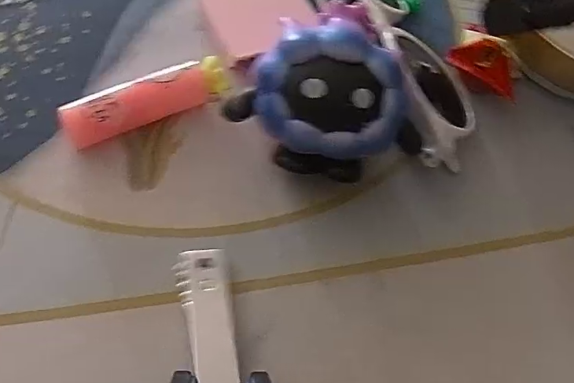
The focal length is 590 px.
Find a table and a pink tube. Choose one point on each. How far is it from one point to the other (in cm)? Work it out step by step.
Table: pixel (501, 351), depth ≈ 18.0 cm
Pink tube: pixel (135, 108), depth ≈ 19.9 cm
Difference in the image plane ≈ 14.9 cm
Depth difference = 19.9 − 18.0 = 1.9 cm
Straight-line distance = √(difference in the image plane² + depth difference²) = √(14.9² + 1.9²) = 15.0 cm
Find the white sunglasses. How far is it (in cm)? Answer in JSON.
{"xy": [391, 53], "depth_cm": 17.4}
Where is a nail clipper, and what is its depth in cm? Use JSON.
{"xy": [207, 328], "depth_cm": 17.4}
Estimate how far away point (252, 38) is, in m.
0.218
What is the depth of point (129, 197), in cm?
19.9
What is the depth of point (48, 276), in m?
0.186
